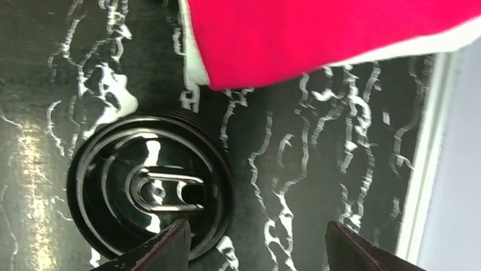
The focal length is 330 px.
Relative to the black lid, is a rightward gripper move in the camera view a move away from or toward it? away from
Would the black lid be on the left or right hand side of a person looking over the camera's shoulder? left
